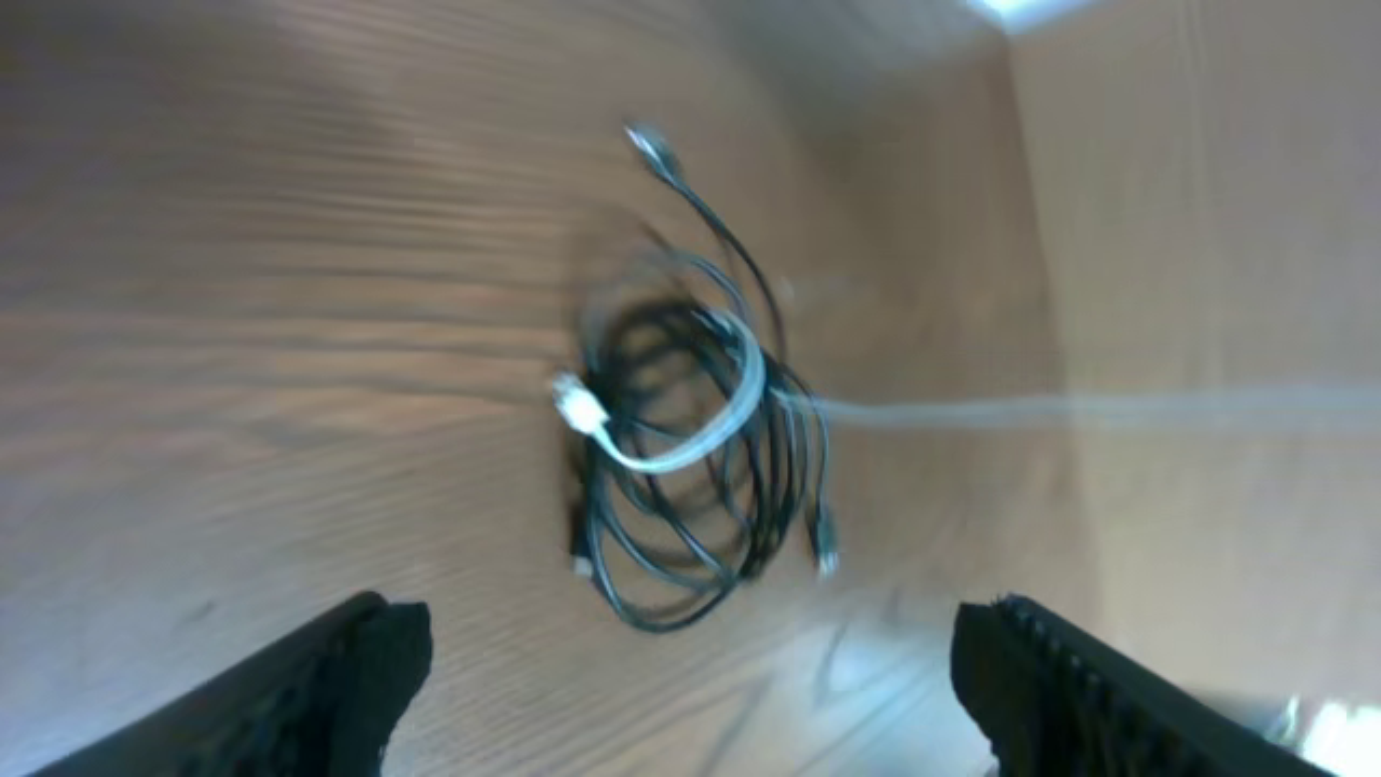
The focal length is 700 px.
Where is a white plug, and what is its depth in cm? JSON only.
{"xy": [583, 411], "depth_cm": 32.8}
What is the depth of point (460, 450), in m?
0.283
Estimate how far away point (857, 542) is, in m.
0.490
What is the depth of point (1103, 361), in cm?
83.8
